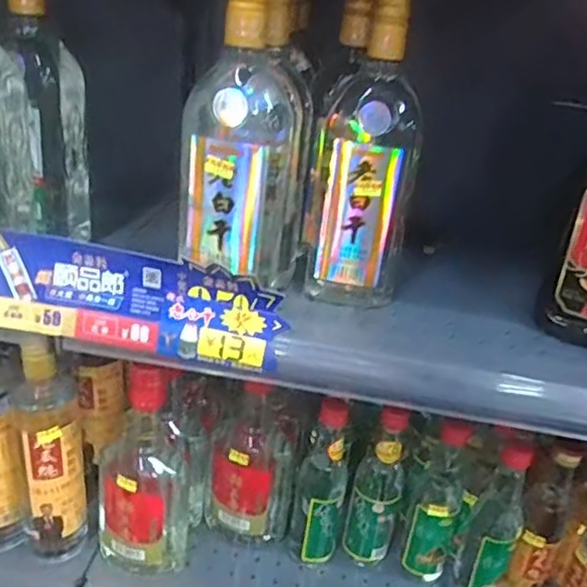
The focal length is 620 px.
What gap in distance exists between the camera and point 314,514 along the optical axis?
67.6 cm

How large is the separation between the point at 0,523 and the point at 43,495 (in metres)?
0.07

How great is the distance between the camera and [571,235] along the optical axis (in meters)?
0.51

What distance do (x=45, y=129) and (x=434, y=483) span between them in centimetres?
53.0

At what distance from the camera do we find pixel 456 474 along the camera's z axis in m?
0.68

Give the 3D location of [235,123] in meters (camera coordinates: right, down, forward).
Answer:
(-0.042, -0.122, 0.446)

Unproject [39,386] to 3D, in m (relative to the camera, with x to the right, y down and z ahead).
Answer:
(-0.244, 0.090, 0.601)

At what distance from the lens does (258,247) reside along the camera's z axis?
0.48m

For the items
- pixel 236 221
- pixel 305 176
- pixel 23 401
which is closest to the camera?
pixel 236 221

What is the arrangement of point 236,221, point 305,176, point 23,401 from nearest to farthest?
point 236,221 → point 305,176 → point 23,401

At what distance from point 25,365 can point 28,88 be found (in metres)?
0.25

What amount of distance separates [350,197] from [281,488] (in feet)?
1.19

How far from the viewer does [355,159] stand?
497mm

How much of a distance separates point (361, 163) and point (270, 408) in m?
0.31

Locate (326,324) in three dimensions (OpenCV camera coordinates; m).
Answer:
(0.028, 0.026, 0.519)

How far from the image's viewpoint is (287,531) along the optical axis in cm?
70.9

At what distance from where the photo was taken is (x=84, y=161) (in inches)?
23.20

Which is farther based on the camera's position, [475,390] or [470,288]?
[470,288]

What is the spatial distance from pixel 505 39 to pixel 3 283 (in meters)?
0.62

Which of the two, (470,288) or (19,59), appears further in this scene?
(470,288)

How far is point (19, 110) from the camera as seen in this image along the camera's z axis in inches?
20.15

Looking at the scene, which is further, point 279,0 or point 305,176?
point 305,176

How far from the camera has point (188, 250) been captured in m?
0.49
